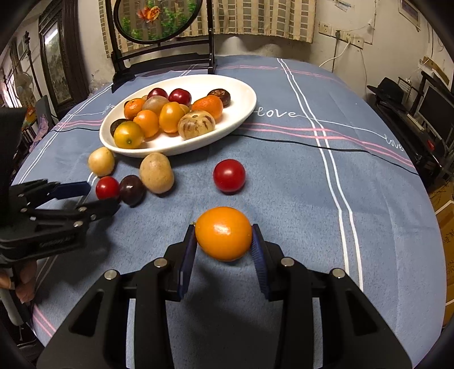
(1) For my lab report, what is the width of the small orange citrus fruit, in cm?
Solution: 3.5 cm
